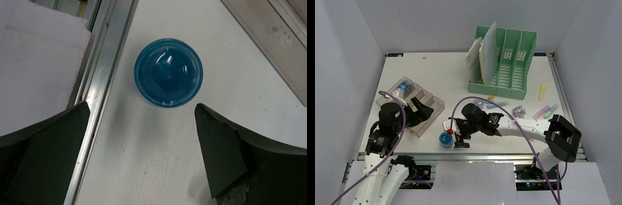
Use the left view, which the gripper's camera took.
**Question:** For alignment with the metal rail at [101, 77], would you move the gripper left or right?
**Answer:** I'd say left.

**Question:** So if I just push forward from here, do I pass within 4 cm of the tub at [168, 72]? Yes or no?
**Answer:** Yes

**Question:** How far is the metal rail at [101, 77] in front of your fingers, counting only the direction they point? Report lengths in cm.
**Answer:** About 8.4 cm, forward only.

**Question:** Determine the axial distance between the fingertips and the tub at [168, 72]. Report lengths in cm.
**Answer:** 4.5 cm ahead.

